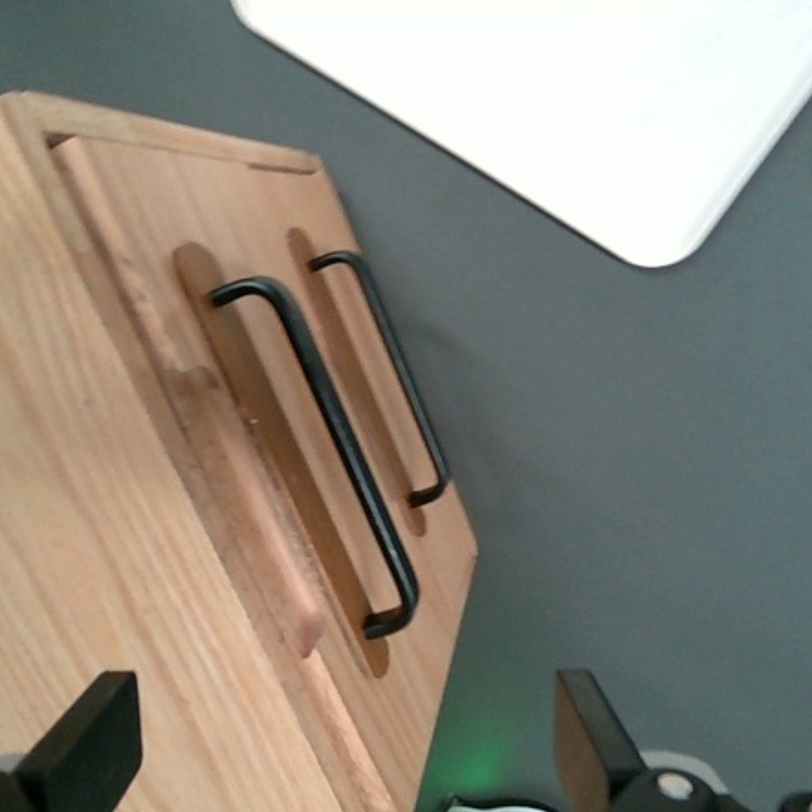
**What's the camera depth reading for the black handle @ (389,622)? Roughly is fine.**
The camera sees the black handle @ (389,622) at a depth of 32 centimetres.

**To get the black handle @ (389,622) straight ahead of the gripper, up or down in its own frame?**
In gripper coordinates, pointing straight at the black handle @ (389,622) requires the gripper to move down.

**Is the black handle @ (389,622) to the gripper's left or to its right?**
The side of the gripper that the black handle @ (389,622) is on is the right.

